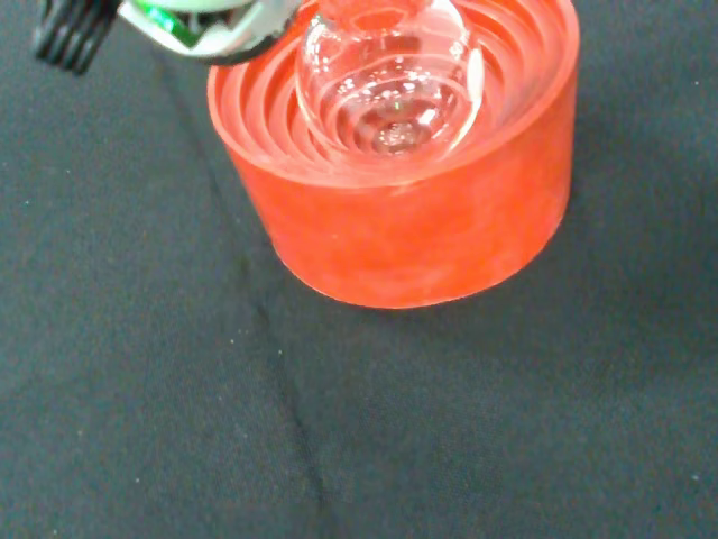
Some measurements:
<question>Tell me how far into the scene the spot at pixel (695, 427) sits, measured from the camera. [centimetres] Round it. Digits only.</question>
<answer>15</answer>
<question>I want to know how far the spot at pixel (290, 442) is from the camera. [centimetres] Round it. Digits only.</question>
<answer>17</answer>
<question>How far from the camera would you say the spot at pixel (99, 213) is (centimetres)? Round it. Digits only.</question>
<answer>23</answer>
